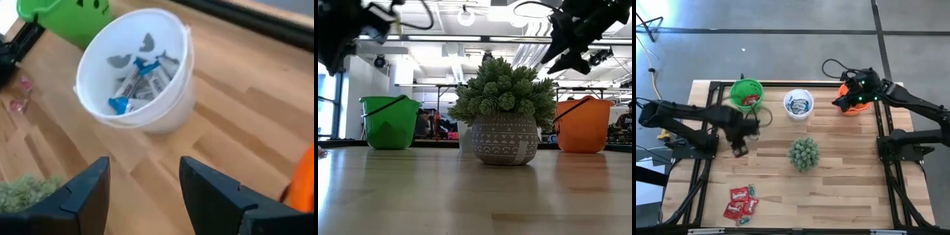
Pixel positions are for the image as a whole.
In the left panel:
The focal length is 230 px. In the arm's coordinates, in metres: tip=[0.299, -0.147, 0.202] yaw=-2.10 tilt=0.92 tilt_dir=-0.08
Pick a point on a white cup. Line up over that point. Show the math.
White cup: pixel (136, 70)
Where the gripper would land: (221, 205)
Offset right in the picture ~ -0.085 m
Offset up in the picture ~ 0.201 m
Picture right, in the arm's axes = (cos(yaw), sin(yaw)) = (cos(-2.10), sin(-2.10)) = (-0.505, -0.863)
Picture up, in the arm's axes = (-sin(yaw), cos(yaw)) = (0.863, -0.505)
Move = offset right * picture right + offset up * picture up = -0.085 * (-0.505, -0.863) + 0.201 * (0.863, -0.505) = (0.216, -0.028) m
New position = tip + move = (0.299, -0.147) + (0.216, -0.028) = (0.515, -0.175) m
Distance to move = sqrt(0.216**2 + (-0.028)**2) = 0.218 m
Lined up before moving (within 0.02 m)? 0.218 >= 0.02, so no
